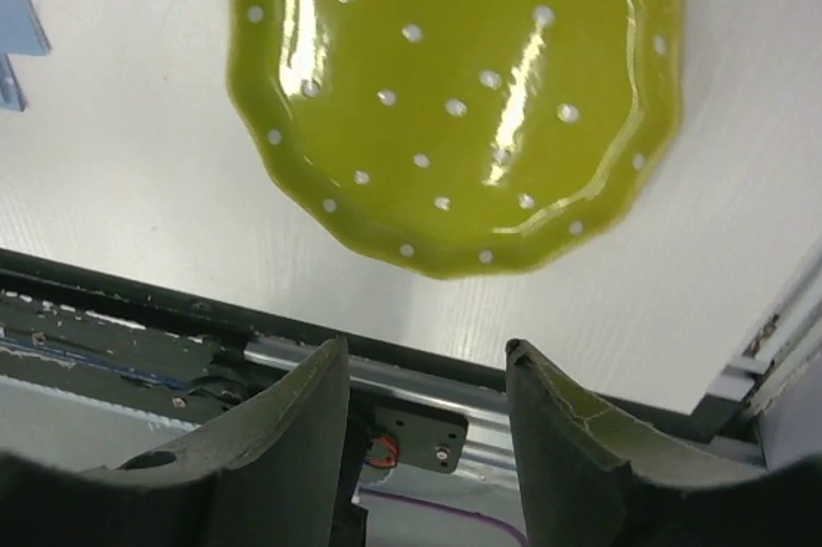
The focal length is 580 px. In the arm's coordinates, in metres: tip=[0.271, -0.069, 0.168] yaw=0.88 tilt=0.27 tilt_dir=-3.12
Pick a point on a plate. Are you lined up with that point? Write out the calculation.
Plate: at (456, 90)
Spot straight below the gripper: (485, 116)
Offset right in the image ≈ -0.013 m
Offset up in the image ≈ 0.011 m
Image right, in the arm's axes = (cos(yaw), sin(yaw)) = (cos(0.88), sin(0.88)) = (0.637, 0.771)
Image up, in the arm's axes = (-sin(yaw), cos(yaw)) = (-0.771, 0.637)
Move = offset right × image right + offset up × image up = -0.013 × (0.637, 0.771) + 0.011 × (-0.771, 0.637) = (-0.017, -0.003) m
Goal = tip + move = (0.271, -0.069) + (-0.017, -0.003) = (0.254, -0.072) m
Distance to move = √((-0.017)² + (-0.003)²) = 0.017 m
Lined up (within 0.02 m)? 0.017 < 0.02, so yes
